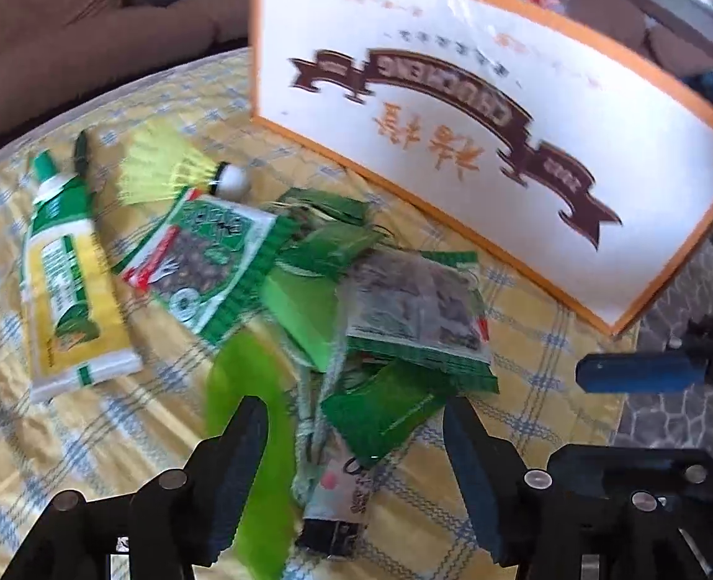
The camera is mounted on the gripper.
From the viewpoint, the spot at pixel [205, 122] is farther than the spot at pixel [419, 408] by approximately 15 cm.
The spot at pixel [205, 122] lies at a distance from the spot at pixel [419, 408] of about 30 cm.
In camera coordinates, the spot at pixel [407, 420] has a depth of 15 cm.
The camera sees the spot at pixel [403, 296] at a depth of 17 cm.
